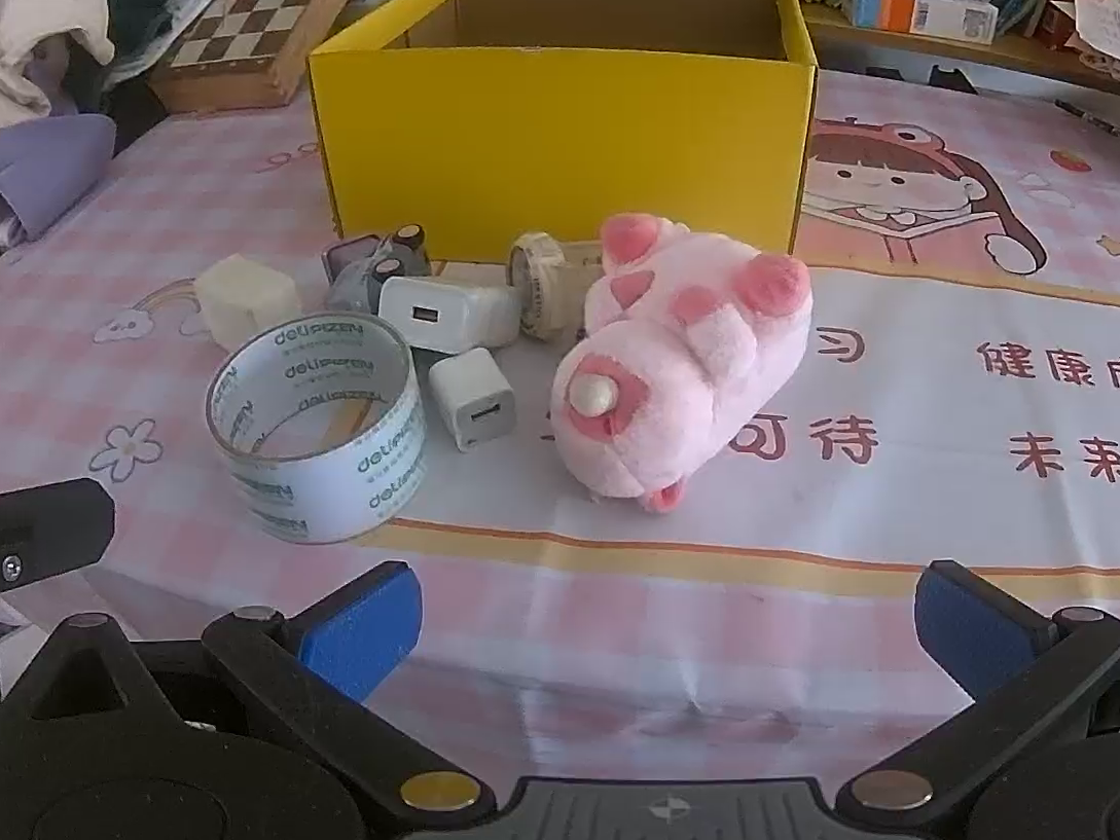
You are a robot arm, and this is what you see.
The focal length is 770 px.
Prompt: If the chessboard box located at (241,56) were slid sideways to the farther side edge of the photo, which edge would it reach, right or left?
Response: right

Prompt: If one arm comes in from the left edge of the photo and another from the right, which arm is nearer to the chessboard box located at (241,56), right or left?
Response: left

